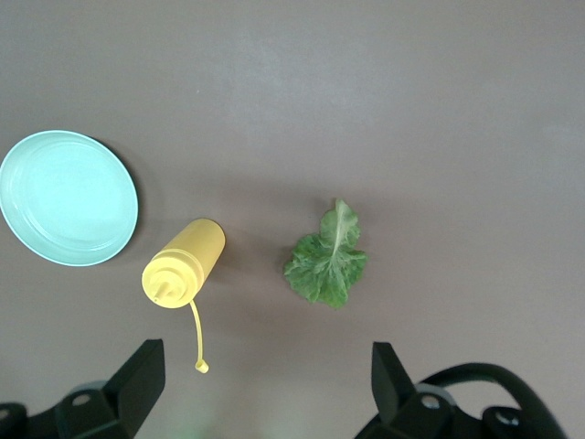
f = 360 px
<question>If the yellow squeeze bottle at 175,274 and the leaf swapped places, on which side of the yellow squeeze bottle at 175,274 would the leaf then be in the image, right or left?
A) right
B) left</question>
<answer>B</answer>
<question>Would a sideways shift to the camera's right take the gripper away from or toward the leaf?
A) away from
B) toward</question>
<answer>B</answer>
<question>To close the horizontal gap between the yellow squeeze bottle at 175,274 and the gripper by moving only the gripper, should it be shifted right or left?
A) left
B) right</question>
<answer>A</answer>
